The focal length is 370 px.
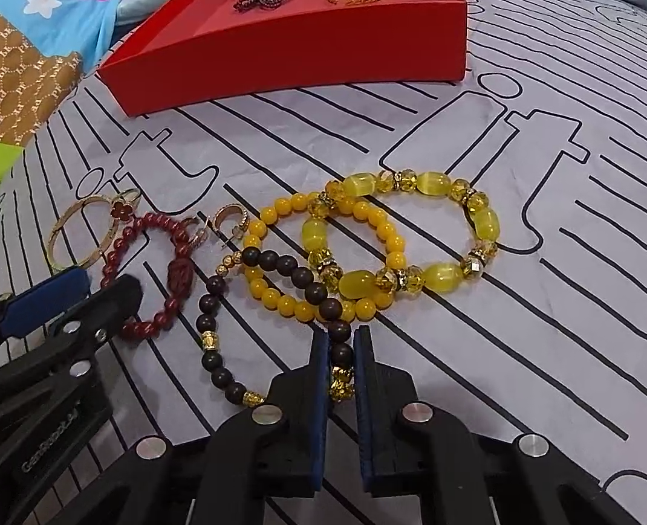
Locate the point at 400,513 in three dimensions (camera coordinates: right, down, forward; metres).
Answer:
(0.023, 0.078, 0.095)

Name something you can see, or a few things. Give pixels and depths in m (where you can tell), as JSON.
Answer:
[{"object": "red tray", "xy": [292, 49], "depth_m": 0.180}, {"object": "rounded cushion", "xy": [613, 267], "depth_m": 0.114}, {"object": "dark brown bead bracelet", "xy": [280, 267]}, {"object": "red bead bracelet", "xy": [159, 267]}]

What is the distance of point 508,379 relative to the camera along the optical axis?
0.354 feet

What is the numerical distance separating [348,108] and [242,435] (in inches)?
6.58

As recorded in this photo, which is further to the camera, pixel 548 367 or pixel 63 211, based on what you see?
pixel 63 211

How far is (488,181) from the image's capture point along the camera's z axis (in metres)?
0.15

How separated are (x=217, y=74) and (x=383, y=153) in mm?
117

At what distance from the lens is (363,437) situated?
76mm

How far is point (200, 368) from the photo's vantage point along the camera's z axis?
0.14m

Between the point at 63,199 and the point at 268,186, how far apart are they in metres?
0.16

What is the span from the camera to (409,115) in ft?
0.57

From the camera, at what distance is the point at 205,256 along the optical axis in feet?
0.53

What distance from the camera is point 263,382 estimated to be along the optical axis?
0.13 m

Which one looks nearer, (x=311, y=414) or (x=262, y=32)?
(x=311, y=414)

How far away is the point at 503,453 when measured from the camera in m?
0.07

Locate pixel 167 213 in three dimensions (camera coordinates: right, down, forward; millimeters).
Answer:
(-80, -24, 179)

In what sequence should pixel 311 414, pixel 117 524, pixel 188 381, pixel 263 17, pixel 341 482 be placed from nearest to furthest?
pixel 117 524
pixel 311 414
pixel 341 482
pixel 188 381
pixel 263 17

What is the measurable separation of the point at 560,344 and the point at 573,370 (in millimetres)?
11
